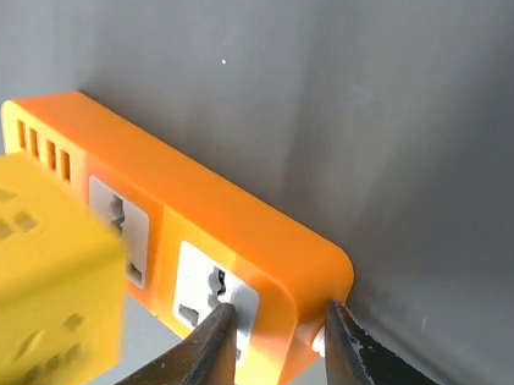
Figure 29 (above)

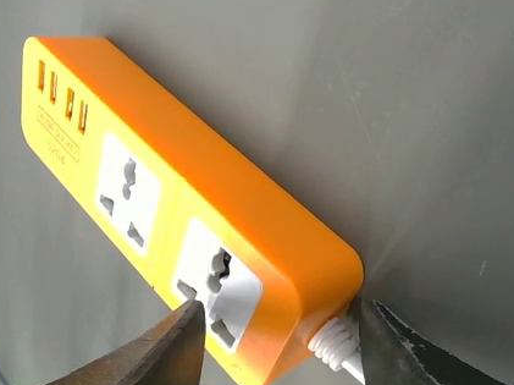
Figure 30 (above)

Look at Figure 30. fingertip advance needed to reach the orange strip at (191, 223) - 0.016 metres
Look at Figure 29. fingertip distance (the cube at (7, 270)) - 0.076 metres
